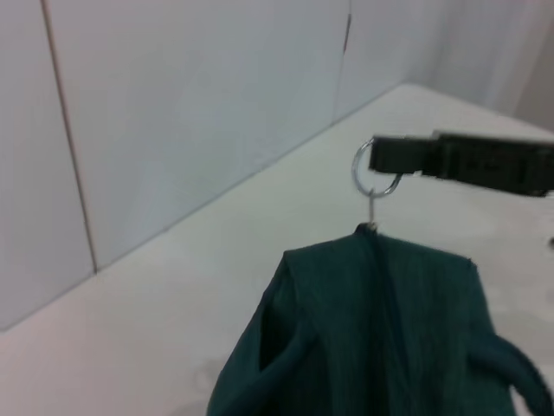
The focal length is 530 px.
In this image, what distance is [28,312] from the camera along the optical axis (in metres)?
0.45

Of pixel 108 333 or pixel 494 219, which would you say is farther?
pixel 494 219

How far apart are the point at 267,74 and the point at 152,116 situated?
0.16m

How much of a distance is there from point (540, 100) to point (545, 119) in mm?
64

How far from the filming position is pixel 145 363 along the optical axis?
1.389 ft

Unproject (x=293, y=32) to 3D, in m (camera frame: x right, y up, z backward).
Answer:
(0.024, 0.190, -0.564)

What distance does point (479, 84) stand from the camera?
1.21 metres

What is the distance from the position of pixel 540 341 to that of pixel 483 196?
0.21m

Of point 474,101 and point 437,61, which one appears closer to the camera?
point 437,61

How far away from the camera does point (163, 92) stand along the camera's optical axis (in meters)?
0.46

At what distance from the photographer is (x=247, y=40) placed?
1.671ft

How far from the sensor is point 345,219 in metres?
0.58

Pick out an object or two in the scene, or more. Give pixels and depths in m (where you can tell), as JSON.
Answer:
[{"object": "ring", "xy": [375, 173]}, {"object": "light wall", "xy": [173, 113], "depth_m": 0.478}]

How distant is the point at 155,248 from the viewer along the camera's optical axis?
1.724 ft

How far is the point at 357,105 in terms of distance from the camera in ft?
2.52

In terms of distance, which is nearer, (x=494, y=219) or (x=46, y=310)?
(x=46, y=310)

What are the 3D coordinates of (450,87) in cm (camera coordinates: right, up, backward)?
(35.7, 24.5, -105.9)

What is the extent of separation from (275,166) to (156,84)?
0.24 metres
